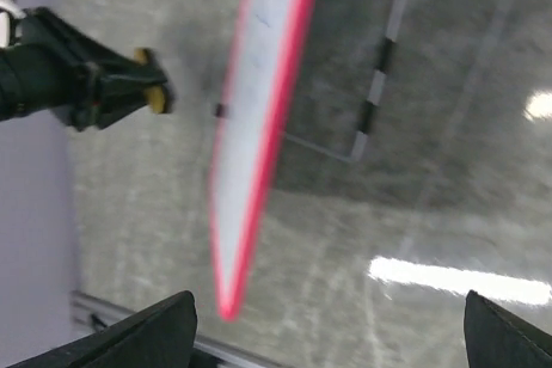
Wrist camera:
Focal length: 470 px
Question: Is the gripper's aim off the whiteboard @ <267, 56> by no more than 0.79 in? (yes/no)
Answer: no

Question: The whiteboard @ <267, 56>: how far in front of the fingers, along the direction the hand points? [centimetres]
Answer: about 15.3 cm

